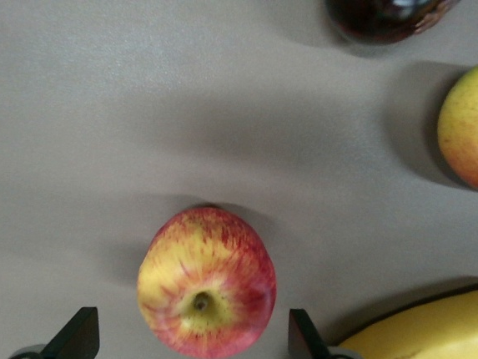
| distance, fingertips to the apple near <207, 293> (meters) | 0.019 |
